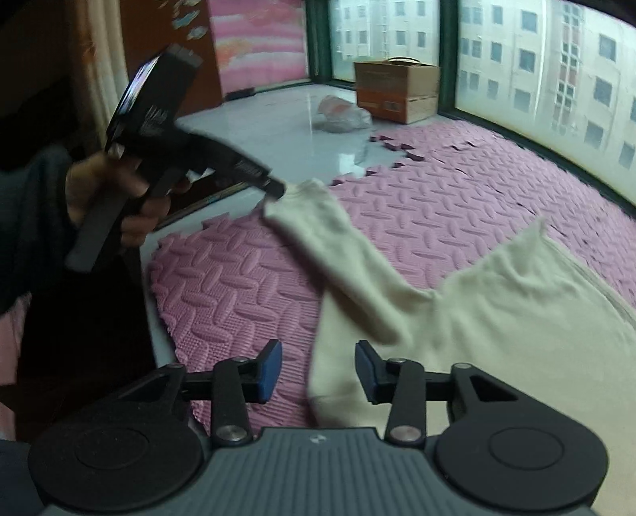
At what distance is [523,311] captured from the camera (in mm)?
197

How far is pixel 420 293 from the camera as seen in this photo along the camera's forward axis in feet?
0.647

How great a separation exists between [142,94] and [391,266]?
225mm

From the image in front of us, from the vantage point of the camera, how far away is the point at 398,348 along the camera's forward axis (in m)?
0.180

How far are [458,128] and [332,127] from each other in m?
0.283

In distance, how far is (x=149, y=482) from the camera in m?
0.035

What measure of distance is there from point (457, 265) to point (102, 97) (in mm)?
844

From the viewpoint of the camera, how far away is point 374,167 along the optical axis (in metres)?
0.408

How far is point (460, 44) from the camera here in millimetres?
556

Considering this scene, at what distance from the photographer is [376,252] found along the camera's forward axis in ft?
0.784

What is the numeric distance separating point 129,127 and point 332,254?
0.183 meters

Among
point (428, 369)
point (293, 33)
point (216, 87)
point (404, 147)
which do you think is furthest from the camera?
point (293, 33)

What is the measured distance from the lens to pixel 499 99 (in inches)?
21.73

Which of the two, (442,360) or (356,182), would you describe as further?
(356,182)

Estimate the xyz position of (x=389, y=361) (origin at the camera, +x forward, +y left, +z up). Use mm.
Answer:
(92, -24, -34)

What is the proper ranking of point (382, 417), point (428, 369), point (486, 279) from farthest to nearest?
point (486, 279) > point (428, 369) > point (382, 417)

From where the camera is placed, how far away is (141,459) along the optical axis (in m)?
0.040

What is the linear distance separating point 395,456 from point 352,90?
3.607ft

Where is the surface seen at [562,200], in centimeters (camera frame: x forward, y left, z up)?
(34.2, -38.2, 9.6)

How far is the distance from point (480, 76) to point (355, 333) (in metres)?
0.741

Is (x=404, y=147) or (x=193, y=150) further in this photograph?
(x=404, y=147)

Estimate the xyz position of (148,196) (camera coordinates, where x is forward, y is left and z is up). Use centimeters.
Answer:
(21.4, 14.0, 5.2)

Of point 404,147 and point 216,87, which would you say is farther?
point 216,87
